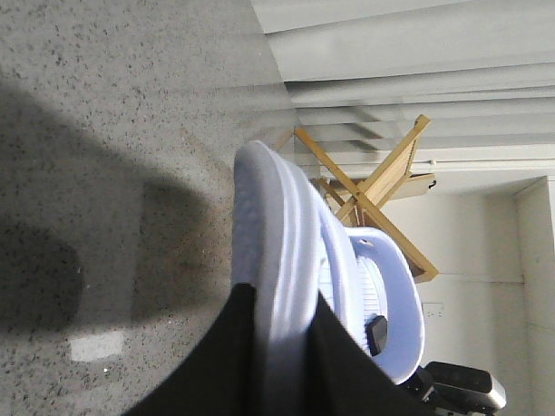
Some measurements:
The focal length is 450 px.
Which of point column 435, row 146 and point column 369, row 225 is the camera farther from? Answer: point column 435, row 146
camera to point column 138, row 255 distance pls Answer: 30.8 centimeters
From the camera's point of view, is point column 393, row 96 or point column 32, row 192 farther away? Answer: point column 393, row 96
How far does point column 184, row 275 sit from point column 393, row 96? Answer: 73.5 centimeters
